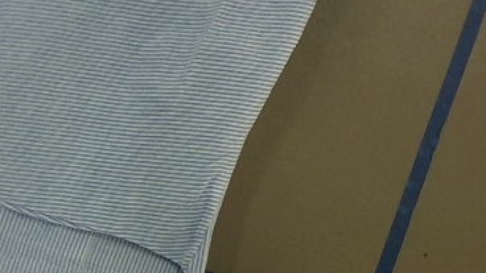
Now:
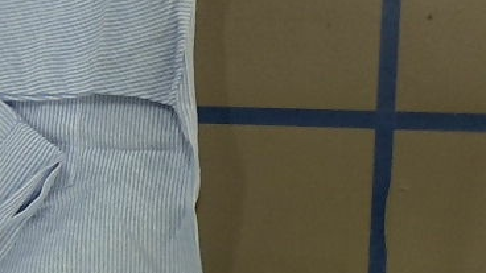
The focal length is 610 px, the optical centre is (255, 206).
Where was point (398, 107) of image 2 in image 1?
out of view
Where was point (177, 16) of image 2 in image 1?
[211, 192]
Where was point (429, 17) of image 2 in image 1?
[424, 256]
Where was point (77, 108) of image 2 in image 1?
[88, 240]
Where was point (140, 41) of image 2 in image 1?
[169, 201]
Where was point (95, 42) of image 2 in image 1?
[125, 187]
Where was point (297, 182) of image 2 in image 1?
out of view
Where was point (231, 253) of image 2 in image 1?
out of view
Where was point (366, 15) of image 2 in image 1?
[373, 237]
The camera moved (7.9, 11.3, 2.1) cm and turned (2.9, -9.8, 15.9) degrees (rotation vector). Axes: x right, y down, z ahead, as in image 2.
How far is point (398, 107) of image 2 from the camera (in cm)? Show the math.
Match in image 1: out of view, so can't triangulate
Depth ≈ 33.3 cm
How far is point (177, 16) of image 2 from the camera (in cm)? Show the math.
Match in image 1: (211, 192)
Lens distortion: small
With the camera's turn undone = (211, 192) rotated by (-2.9, 9.8, -15.9) degrees = (316, 221)
Disparity in y = 221 - 16 = 205 px
Pixels from centre = 221 - 206 = 15 px
Depth = (focal length × move down - pixels from centre × move ahead) / disparity = (610 × 11.3 - 15 × 2.1) / 205 = (6893 - 31.5) / 205 = 6861.5 / 205 = 33.5 cm
